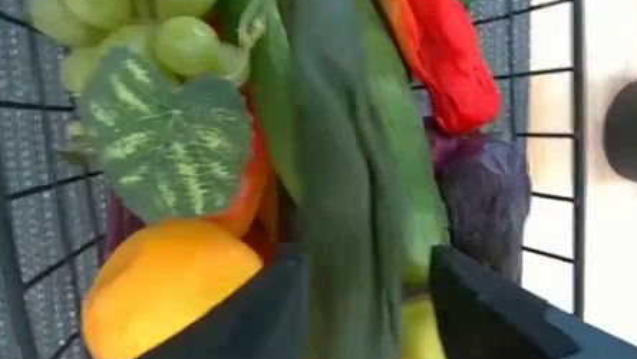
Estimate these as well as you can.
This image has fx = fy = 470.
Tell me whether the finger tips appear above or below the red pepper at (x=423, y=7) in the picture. below
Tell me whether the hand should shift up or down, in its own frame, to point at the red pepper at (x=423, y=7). up
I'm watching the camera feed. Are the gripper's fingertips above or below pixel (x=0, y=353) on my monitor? above
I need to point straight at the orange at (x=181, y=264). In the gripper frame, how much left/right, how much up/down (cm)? 6.0 left / 2.3 down
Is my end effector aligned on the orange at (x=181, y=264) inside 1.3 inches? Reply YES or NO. NO
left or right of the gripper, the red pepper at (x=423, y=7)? right
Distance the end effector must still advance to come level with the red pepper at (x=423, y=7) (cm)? 9.9
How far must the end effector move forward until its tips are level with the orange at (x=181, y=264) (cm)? 3.7
